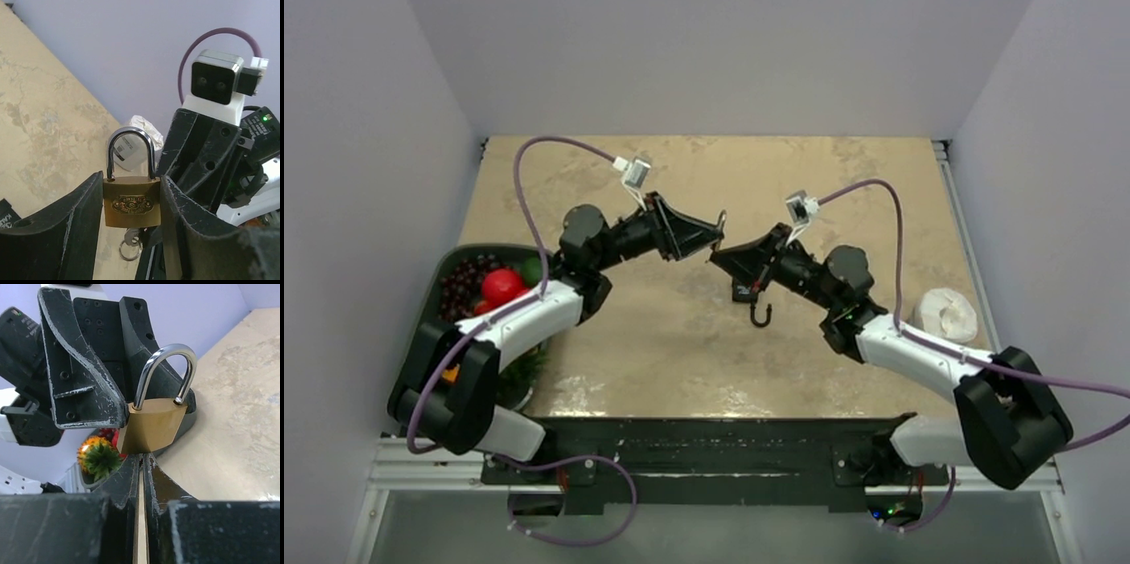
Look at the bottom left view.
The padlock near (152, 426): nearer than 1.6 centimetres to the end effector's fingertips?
No.
